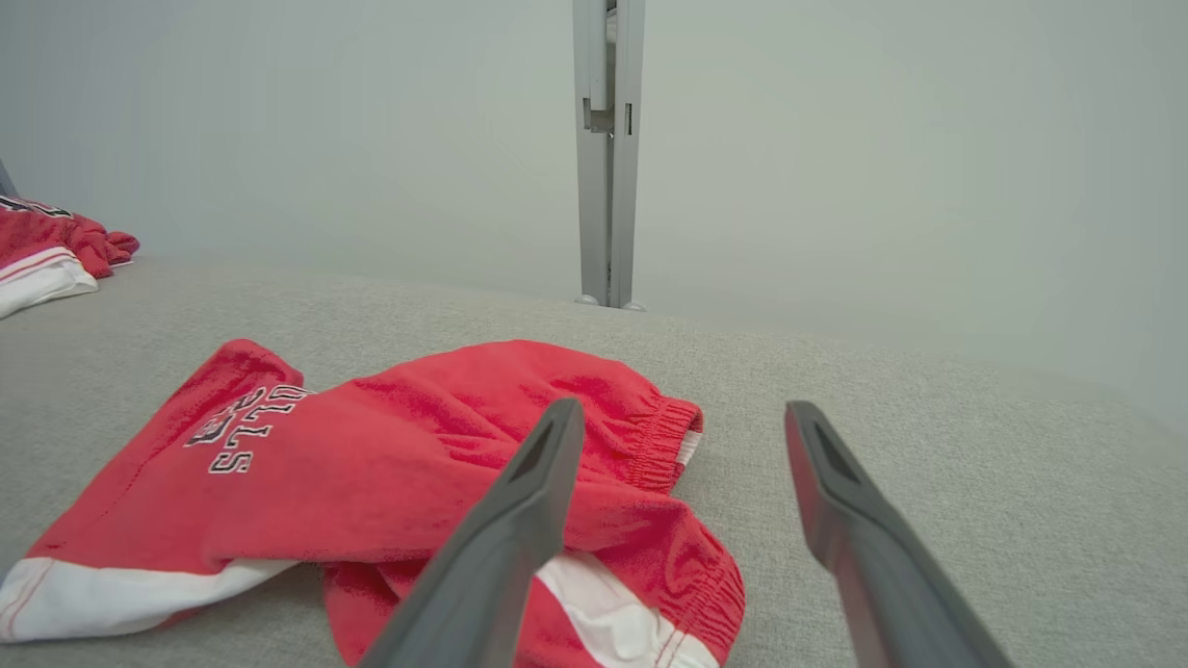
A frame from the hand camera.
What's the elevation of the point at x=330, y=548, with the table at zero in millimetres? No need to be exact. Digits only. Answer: 44
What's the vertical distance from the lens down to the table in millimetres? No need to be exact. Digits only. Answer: 194
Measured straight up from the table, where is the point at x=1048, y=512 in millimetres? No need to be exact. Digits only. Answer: 0
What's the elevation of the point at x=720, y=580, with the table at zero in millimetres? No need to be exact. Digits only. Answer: 52
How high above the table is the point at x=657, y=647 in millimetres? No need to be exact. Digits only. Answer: 43
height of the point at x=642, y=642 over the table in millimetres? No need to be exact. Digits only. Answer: 42
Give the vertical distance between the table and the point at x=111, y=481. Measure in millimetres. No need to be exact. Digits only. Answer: 17
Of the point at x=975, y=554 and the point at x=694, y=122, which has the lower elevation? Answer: point at x=975, y=554
